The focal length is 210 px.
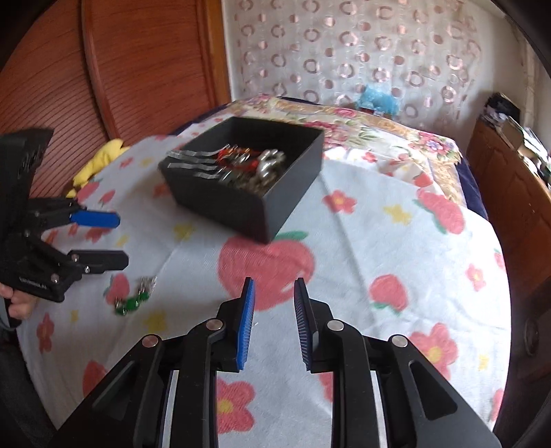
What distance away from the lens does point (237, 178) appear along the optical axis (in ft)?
0.705

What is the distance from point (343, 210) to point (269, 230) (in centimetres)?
8.5

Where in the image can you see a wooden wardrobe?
(103, 69)

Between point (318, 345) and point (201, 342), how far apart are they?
4.3 centimetres

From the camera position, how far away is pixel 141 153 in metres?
0.334

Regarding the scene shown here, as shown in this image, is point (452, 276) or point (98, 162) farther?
point (98, 162)

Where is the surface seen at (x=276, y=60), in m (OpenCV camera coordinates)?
(0.012, -1.630, 1.535)

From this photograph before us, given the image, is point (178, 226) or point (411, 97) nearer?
point (178, 226)

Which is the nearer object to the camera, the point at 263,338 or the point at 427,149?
the point at 263,338

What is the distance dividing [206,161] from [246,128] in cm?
7.0

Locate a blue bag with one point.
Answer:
(379, 98)

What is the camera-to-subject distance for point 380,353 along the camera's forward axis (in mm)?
64

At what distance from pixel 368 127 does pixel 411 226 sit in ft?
3.391

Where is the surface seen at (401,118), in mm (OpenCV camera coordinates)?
(1133, -1019, 1449)

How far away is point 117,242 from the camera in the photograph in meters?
0.194

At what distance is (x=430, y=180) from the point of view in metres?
0.529

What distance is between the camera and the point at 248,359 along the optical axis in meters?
0.123

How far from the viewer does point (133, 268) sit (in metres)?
0.172

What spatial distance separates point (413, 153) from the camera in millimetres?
824
